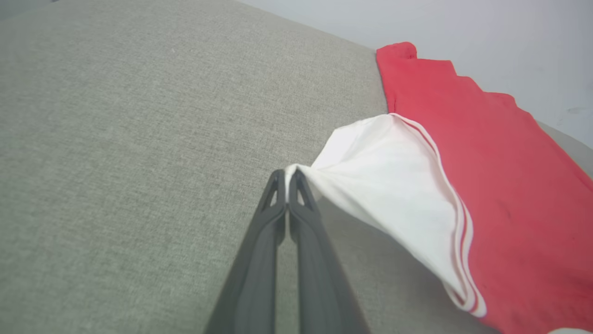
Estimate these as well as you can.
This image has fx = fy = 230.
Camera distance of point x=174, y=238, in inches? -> ~5 in.
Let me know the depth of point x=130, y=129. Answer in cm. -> ~16 cm.
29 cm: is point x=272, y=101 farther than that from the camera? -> No.
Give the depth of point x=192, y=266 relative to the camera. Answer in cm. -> ~12 cm.
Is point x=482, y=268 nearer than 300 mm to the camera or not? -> Yes.
